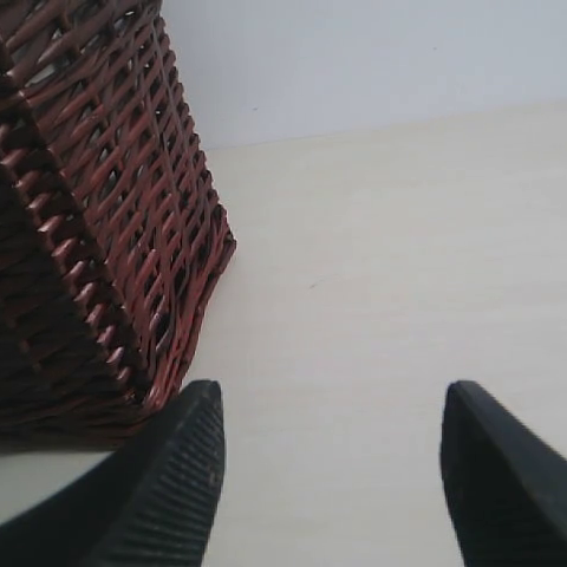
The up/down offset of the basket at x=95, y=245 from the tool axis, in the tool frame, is 0.023 metres down.
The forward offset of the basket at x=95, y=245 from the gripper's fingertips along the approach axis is 0.184 metres.
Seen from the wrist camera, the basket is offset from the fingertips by 0.120 metres to the left.
